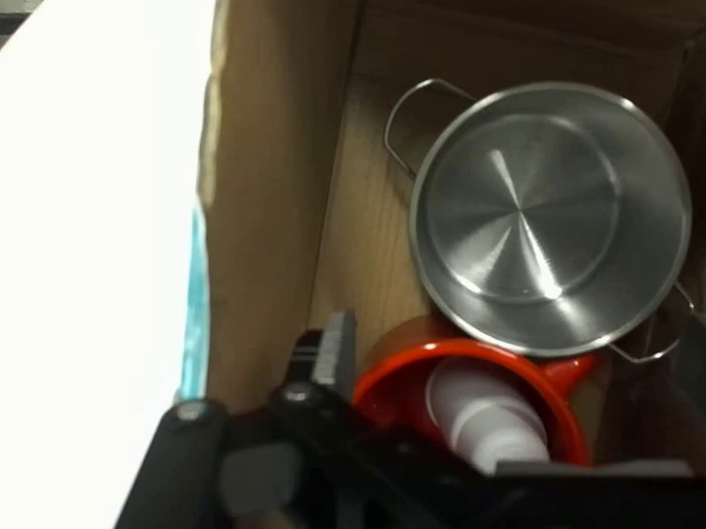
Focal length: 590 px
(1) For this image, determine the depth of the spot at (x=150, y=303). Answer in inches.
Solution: about 12.2 in
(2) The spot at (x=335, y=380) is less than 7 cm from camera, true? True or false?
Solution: false
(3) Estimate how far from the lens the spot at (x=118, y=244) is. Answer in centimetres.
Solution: about 30.8 cm
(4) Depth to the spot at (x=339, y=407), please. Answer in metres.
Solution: about 0.111 m
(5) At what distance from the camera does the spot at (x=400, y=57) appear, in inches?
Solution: about 11.2 in
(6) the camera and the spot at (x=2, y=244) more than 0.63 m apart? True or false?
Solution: false
